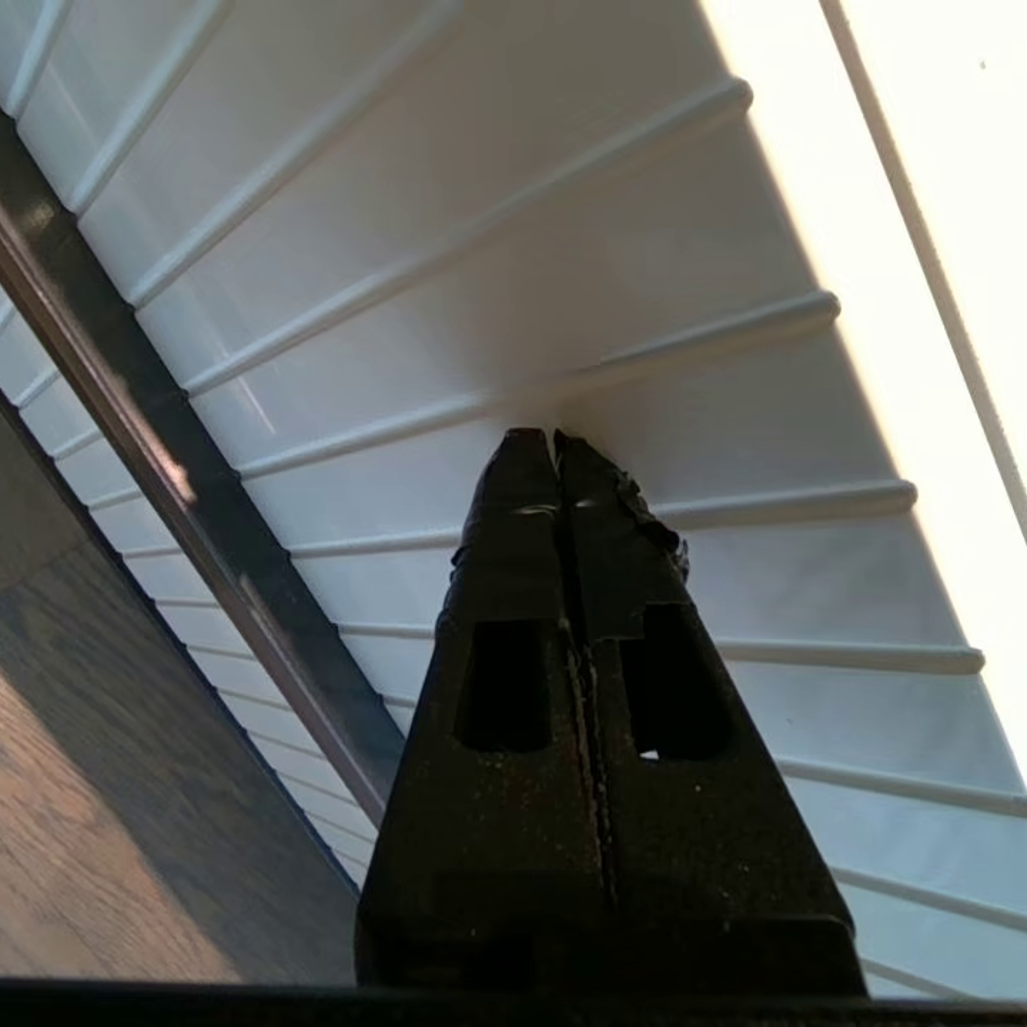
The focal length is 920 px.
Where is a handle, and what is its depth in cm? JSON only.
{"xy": [123, 387], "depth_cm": 19.7}
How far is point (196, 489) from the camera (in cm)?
20.4
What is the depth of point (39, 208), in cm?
18.6
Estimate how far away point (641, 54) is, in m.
0.09
